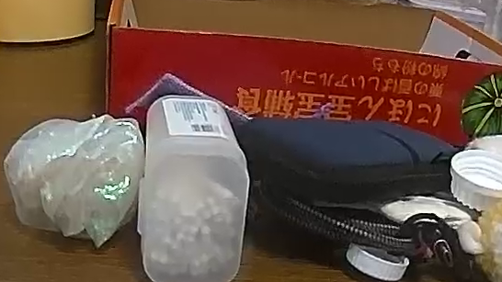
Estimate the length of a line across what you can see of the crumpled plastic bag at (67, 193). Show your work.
True size ≈ 5.3 cm
Edge pixels: (61, 234), (80, 121)
Size in pixels = √((80 − 61)² + (234 − 121)²) = 115 px
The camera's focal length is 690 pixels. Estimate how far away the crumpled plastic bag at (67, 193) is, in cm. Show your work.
Distance = focal length × true size ÷ size in pixels = 690 × 5.3 ÷ 115 = 31.8 cm
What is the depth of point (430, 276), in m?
0.34
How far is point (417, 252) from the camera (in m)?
0.32
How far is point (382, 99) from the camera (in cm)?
47.7
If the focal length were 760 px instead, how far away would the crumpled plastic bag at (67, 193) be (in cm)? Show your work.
Distance = focal length × true size ÷ size in pixels = 760 × 5.3 ÷ 115 = 35.0 cm
